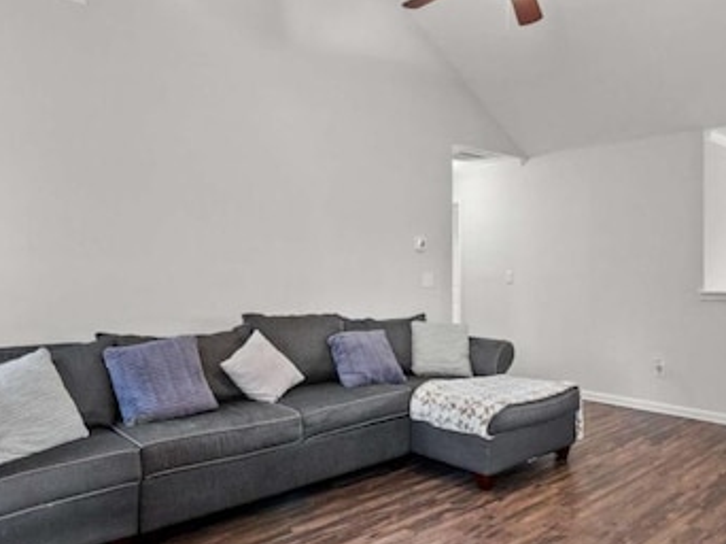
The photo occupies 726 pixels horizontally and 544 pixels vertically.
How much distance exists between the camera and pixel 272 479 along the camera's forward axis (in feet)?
9.89

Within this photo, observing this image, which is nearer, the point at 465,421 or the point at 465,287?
the point at 465,421

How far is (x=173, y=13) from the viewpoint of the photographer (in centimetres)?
380

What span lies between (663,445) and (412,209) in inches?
104

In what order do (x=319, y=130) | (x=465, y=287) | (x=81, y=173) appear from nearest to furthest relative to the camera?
(x=81, y=173), (x=319, y=130), (x=465, y=287)

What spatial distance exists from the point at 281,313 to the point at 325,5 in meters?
2.35

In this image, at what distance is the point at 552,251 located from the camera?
19.2ft

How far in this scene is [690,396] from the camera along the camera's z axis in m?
4.85

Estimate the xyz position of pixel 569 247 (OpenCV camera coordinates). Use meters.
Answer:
(2.05, -0.24, 5.73)

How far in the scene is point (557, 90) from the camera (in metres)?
5.10

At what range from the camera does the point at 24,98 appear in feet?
10.7

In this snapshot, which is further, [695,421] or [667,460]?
[695,421]

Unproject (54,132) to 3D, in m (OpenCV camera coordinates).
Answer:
(-1.67, -0.76, 3.35)

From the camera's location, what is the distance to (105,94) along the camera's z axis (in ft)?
11.6

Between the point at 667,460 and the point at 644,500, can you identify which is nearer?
the point at 644,500

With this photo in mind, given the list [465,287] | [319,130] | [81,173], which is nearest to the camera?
[81,173]

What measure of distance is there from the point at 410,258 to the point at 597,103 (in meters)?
2.10

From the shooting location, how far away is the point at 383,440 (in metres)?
3.50

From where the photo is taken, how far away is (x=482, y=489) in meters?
3.29

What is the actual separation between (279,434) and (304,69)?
271cm

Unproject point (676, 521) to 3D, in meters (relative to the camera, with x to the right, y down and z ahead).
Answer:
(1.52, 1.21, 2.81)

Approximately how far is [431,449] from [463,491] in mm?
331

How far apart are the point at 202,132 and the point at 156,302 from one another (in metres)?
1.13
